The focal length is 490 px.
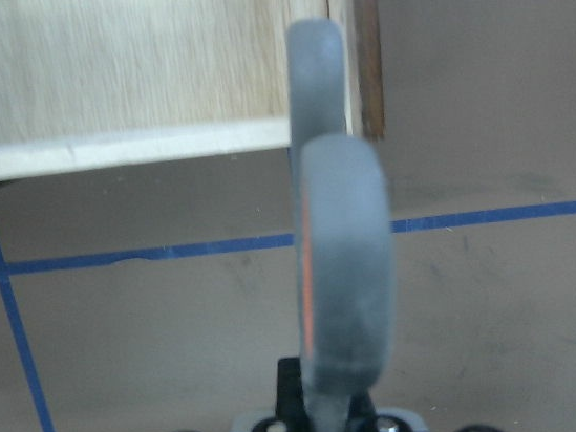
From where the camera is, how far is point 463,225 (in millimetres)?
365

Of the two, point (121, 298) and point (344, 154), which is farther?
point (121, 298)

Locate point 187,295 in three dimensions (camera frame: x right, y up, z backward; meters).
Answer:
(-0.079, -0.062, -0.381)

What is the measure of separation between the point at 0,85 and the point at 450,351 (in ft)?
1.170

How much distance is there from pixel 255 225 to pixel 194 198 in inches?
1.95

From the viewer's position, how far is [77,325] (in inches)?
15.29

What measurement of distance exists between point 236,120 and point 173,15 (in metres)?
0.055

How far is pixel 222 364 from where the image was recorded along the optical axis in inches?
15.65

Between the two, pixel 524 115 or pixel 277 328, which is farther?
pixel 277 328

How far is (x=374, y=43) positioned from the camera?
17.5 centimetres

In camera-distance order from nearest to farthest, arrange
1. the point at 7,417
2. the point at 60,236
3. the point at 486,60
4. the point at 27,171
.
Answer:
the point at 27,171 < the point at 486,60 < the point at 60,236 < the point at 7,417

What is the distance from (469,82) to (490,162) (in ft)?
0.194

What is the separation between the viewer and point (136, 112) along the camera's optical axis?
0.230m

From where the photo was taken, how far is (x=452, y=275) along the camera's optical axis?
1.232 feet

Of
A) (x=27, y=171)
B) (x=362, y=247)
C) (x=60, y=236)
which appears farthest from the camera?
(x=60, y=236)

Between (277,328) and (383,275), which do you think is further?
(277,328)

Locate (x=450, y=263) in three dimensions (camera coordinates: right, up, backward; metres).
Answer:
(0.124, -0.036, -0.373)

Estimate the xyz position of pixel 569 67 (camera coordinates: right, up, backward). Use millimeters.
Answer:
(192, 102, -334)

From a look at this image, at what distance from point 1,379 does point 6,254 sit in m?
0.112

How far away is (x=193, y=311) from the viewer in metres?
0.385

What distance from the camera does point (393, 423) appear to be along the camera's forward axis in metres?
0.115

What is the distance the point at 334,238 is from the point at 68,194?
0.333 metres

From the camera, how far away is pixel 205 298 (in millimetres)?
382
